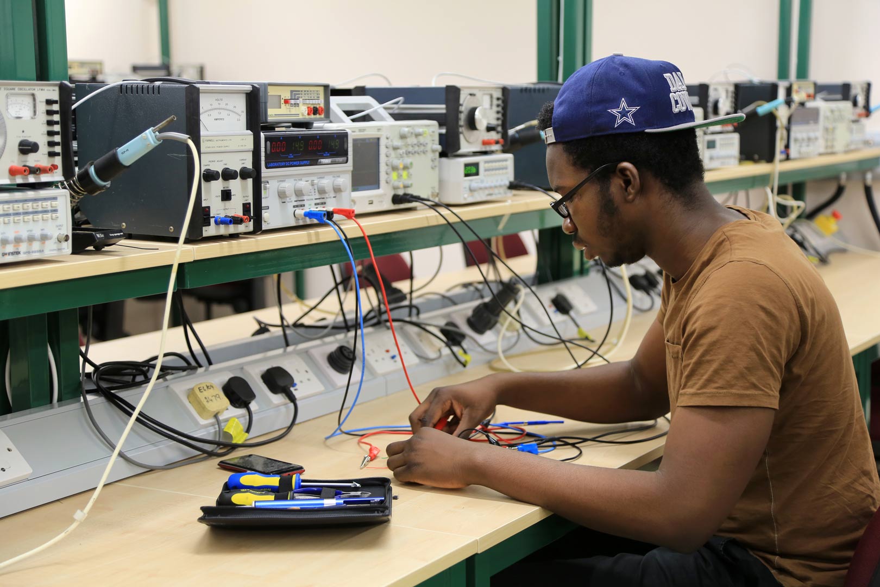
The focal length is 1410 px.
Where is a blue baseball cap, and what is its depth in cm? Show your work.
Location: (625, 100)
Edge pixels: (554, 104), (743, 114)
Size in the image = sqrt((743 - 554)**2 + (114 - 104)**2) = 189 px
True size ~ 25.1 cm
Depth = focal length * true size / size in the image = 1410 * 25.1 / 189 = 187.3 cm
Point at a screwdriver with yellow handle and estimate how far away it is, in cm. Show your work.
Location: (277, 497)
Edge pixels: (217, 498), (369, 493)
Size in the image = sqrt((369 - 217)**2 + (498 - 493)**2) = 152 px
True size ~ 19.9 cm
Depth = focal length * true size / size in the image = 1410 * 19.9 / 152 = 184.6 cm
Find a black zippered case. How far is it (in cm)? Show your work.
Location: (307, 516)
Edge pixels: (200, 521), (390, 501)
Size in the image = sqrt((390 - 200)**2 + (521 - 501)**2) = 191 px
True size ~ 24.5 cm
Depth = focal length * true size / size in the image = 1410 * 24.5 / 191 = 180.9 cm
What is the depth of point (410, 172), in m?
2.487
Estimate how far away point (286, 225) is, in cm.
219.7
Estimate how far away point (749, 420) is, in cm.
176.5
